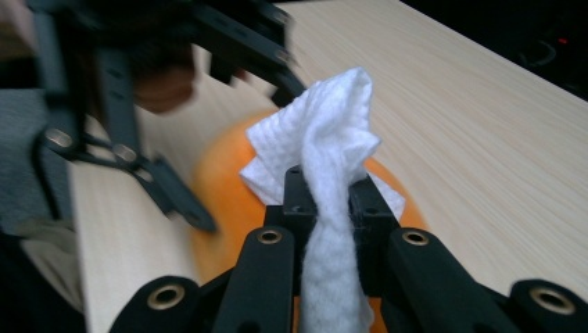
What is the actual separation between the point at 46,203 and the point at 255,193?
1.141 meters

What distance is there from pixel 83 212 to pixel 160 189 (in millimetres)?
143

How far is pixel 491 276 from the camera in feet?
0.709

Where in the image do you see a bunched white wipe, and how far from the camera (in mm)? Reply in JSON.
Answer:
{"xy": [333, 201], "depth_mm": 80}

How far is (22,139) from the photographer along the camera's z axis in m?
1.112

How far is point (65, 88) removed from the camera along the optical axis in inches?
4.51

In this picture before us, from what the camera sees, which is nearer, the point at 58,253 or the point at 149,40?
the point at 149,40

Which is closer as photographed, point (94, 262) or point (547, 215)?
point (94, 262)

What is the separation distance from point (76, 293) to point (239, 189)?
0.827 ft

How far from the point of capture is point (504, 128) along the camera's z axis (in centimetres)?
34.6

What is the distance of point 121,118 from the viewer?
0.118 meters

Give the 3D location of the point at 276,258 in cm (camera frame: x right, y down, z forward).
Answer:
(-0.3, 1.9, 6.1)

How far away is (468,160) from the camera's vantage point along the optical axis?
300 millimetres

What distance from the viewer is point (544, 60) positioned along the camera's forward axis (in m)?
1.455

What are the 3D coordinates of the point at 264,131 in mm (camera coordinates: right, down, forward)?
(-11, -13, 112)

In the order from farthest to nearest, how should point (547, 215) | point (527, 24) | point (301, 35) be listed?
point (527, 24) → point (301, 35) → point (547, 215)

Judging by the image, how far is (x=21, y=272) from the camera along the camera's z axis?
25.6 centimetres

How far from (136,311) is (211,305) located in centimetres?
1.5
